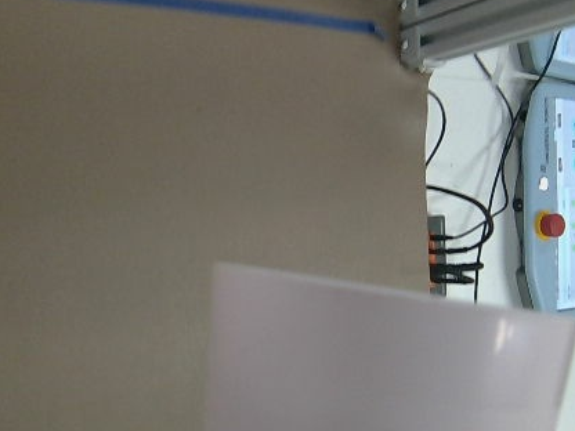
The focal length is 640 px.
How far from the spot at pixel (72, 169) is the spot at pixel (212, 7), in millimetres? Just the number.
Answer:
152
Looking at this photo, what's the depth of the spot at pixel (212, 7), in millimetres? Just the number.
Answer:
452
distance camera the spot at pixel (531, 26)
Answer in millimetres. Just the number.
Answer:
438
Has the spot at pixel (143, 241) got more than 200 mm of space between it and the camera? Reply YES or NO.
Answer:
YES
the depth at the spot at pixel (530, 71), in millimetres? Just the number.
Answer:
784
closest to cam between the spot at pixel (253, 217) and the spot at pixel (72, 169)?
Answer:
spot at pixel (72, 169)
